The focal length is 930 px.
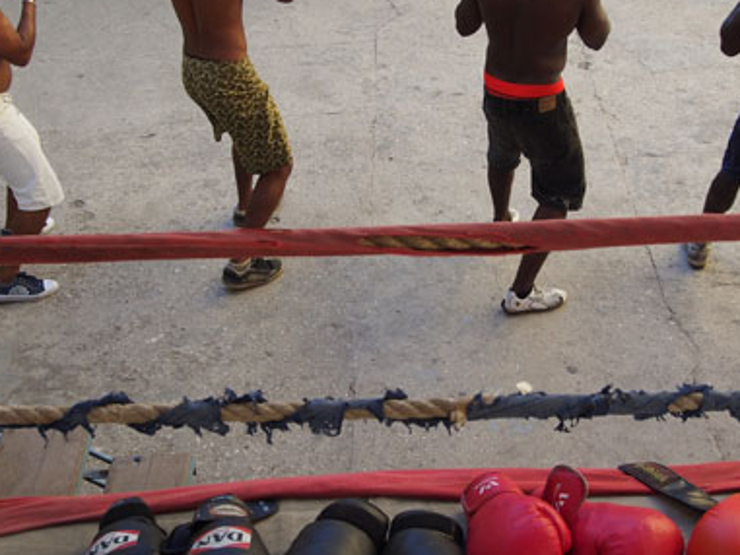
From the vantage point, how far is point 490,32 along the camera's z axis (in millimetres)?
3556

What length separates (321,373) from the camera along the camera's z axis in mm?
3793

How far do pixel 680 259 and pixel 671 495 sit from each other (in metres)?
2.20

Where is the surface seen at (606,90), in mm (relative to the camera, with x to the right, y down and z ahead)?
(1489, -1180, 5748)

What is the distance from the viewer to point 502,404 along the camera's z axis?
2056 millimetres

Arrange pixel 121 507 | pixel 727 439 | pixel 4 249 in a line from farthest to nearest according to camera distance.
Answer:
pixel 727 439, pixel 121 507, pixel 4 249

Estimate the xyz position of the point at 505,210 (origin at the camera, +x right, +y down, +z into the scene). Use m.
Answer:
(0.62, -0.31, 4.21)

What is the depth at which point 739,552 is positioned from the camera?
195cm

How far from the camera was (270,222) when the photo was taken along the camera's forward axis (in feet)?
15.5

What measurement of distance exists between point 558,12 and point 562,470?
6.11 ft

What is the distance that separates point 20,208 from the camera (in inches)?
168

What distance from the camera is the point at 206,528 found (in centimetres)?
220

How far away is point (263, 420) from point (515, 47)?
2023 millimetres

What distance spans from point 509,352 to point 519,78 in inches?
43.6

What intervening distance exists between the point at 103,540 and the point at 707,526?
1.35 meters

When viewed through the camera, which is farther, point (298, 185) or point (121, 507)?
point (298, 185)

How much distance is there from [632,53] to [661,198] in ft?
6.22

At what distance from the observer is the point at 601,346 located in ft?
12.5

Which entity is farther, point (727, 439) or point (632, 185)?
point (632, 185)

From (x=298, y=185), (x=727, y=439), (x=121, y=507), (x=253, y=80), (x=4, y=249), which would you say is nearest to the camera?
(x=4, y=249)

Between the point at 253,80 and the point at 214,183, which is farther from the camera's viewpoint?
the point at 214,183

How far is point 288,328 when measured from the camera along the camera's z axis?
4053mm

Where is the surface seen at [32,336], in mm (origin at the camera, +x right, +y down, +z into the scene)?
(-1437, 252, 4114)
